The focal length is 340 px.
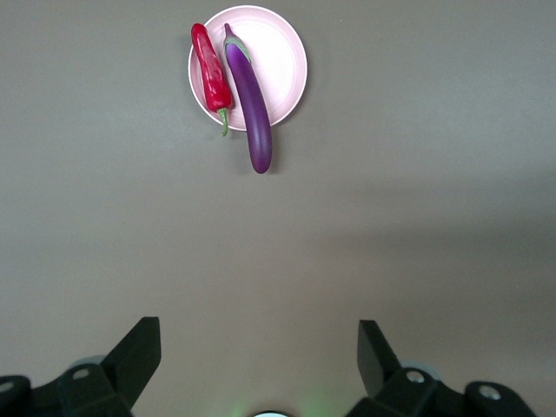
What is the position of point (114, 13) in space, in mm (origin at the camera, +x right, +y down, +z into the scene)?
(-284, -339, 569)

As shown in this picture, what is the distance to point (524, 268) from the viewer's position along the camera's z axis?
0.63 m

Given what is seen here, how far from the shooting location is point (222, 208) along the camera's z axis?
62.3 cm

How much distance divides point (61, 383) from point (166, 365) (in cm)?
65.9

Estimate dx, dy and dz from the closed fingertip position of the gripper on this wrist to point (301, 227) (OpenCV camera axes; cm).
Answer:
(4.9, -3.5, 46.1)

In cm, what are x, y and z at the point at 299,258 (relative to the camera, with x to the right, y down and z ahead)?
(3.5, 8.7, 63.6)

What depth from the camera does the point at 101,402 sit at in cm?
8.6

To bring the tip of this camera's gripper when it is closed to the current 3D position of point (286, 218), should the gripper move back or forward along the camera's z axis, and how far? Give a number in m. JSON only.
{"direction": "forward", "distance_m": 0.459}

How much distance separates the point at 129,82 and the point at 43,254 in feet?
1.21

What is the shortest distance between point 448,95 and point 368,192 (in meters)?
0.21

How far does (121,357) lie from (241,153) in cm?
51.5

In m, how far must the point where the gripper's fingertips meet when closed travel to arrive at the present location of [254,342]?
0.54

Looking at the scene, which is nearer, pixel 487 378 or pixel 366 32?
pixel 366 32

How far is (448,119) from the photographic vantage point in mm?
583

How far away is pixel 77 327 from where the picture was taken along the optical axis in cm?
67.2

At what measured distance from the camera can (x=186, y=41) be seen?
576 mm

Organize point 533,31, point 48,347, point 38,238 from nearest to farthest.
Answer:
point 533,31 < point 38,238 < point 48,347

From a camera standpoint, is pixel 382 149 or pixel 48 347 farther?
pixel 48 347

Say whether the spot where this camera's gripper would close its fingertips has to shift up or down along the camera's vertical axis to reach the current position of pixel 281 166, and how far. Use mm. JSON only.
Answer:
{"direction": "up", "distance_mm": 145}

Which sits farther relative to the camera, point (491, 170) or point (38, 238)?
point (38, 238)

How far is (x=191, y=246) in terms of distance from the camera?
2.089 feet

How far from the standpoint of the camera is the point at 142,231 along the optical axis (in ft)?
2.08

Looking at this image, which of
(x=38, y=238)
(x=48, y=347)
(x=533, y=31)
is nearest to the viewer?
(x=533, y=31)

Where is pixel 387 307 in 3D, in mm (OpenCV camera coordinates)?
(205, 183, 648)

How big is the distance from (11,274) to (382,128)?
0.76 metres

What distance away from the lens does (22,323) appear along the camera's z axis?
2.210 ft

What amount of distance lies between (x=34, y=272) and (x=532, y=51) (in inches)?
38.93
